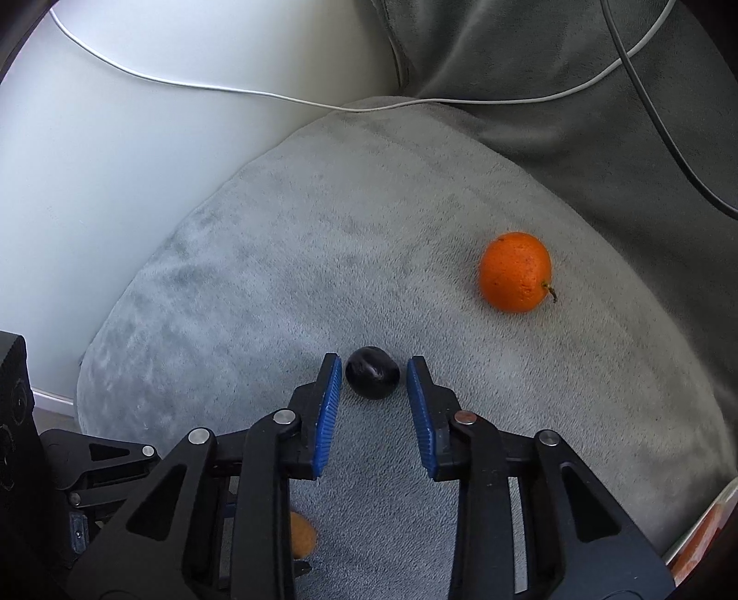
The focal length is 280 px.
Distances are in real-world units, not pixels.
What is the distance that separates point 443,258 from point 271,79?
19.8cm

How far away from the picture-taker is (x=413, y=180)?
0.167m

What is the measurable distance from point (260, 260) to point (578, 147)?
0.225 meters

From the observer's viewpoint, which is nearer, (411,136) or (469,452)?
(469,452)

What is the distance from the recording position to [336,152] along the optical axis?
193 mm

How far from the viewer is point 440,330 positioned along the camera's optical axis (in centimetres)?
12.9

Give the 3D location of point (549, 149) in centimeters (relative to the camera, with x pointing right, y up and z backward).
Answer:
(12.7, 10.0, -15.4)

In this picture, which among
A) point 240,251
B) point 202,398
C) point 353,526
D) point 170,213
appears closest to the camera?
point 353,526

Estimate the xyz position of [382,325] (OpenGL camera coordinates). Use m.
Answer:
(0.006, -0.016, -0.137)

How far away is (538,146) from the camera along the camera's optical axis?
15.9 centimetres

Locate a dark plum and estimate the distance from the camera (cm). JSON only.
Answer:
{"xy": [372, 372], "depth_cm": 11.5}

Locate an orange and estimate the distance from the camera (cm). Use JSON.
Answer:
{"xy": [514, 270], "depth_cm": 10.6}

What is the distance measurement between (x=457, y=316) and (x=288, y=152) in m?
0.182

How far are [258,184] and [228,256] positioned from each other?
6.5 cm

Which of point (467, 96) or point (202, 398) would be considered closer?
point (202, 398)

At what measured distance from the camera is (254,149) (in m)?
0.214

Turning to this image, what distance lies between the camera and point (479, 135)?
0.624 ft

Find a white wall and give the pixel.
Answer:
[91, 153]

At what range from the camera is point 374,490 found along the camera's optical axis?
4.24 inches

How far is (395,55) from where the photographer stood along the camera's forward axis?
203 mm

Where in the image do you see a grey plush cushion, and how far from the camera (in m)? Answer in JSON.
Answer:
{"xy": [322, 259], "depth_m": 0.158}
